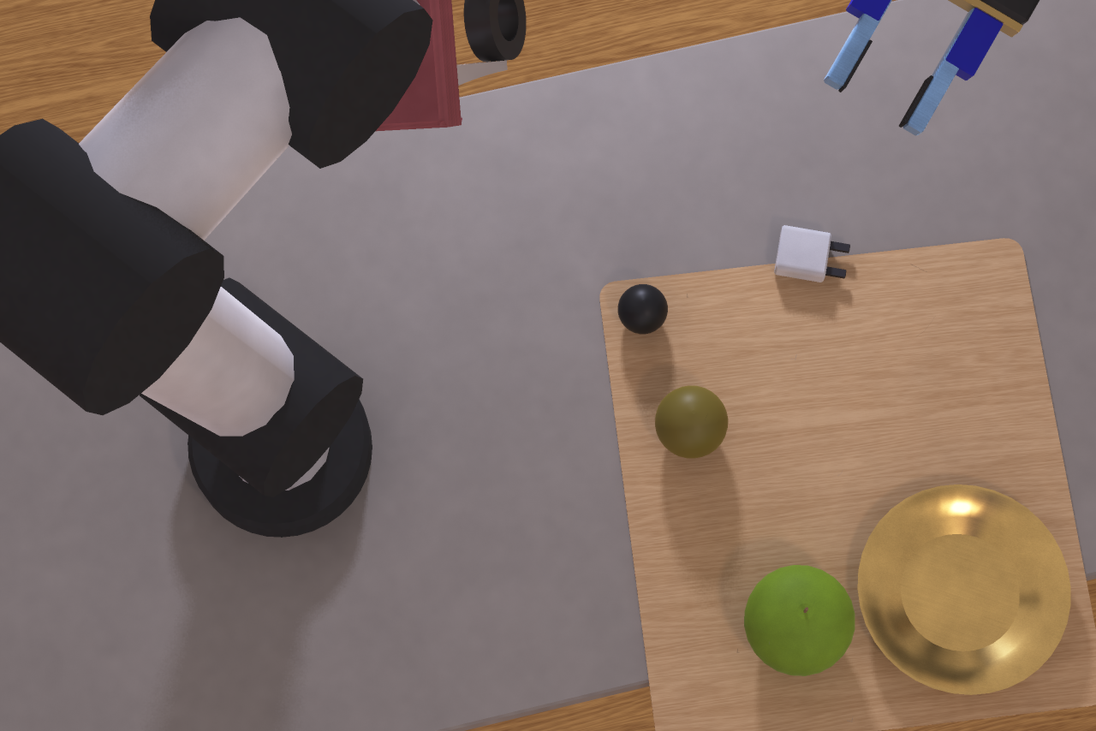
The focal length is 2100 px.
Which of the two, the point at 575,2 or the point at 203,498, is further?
the point at 575,2

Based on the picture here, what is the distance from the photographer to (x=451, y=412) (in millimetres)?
1664

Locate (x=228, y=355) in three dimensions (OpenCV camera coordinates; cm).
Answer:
(-19.3, -0.6, 127.0)

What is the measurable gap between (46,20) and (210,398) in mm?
1606

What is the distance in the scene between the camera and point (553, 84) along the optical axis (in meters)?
1.75

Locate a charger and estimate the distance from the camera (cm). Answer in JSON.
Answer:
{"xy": [807, 254], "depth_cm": 167.8}

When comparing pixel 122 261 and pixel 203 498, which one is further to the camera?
pixel 203 498

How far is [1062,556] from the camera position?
1605 mm

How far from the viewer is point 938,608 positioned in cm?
161.1

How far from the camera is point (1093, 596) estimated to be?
2.54 m

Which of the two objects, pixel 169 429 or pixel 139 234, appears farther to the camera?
pixel 169 429

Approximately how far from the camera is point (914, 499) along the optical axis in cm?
161.9

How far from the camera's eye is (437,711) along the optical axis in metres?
1.60

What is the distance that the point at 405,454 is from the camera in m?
1.66

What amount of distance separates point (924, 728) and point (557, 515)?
3.318 feet

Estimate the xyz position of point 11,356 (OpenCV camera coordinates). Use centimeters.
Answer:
(-42.9, -0.7, 168.0)

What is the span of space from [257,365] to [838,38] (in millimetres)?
659

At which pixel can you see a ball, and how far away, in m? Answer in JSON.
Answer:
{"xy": [642, 309], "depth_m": 1.645}

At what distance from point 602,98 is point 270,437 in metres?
0.48
